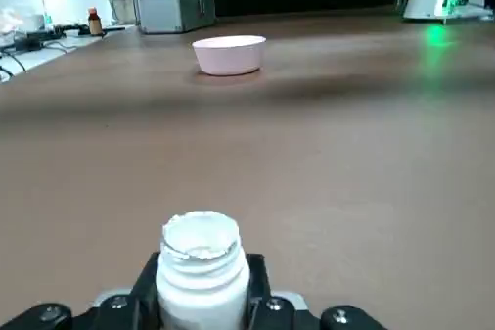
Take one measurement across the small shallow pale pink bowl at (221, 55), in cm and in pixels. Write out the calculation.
Actual size ≈ 10.5 cm
Opposite edges: (196, 57), (263, 54)
Size in pixels = √((263 − 196)² + (57 − 54)²) = 67 px
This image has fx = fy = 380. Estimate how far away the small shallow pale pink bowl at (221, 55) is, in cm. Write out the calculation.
Distance = focal length × actual size ÷ size in pixels = 380 × 10.5 ÷ 67 = 59.6 cm
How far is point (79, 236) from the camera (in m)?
0.228
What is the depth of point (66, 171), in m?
0.316
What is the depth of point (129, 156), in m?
0.334
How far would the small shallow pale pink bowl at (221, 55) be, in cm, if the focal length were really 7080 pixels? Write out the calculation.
Distance = focal length × actual size ÷ size in pixels = 7080 × 10.5 ÷ 67 = 1109.6 cm
